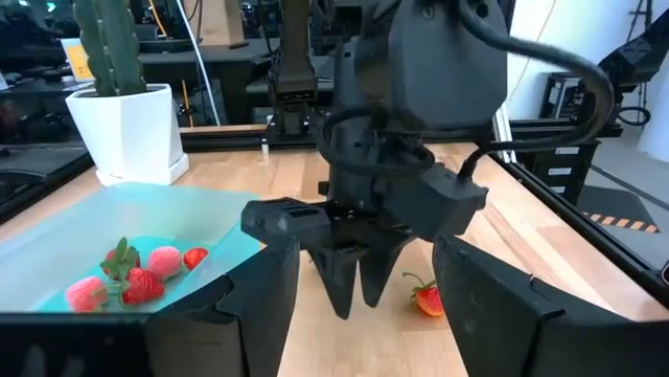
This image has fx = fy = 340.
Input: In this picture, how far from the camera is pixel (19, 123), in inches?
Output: 120.1 inches
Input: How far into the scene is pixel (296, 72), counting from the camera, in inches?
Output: 22.7 inches
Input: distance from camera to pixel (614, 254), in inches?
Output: 14.1 inches
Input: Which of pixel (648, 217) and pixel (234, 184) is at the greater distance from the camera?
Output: Pixel (648, 217)
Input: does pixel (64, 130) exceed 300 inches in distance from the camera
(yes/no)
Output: No
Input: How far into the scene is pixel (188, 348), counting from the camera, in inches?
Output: 1.7 inches
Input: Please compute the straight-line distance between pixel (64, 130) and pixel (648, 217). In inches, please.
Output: 184.6 inches
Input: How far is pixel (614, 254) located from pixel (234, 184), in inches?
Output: 19.5 inches
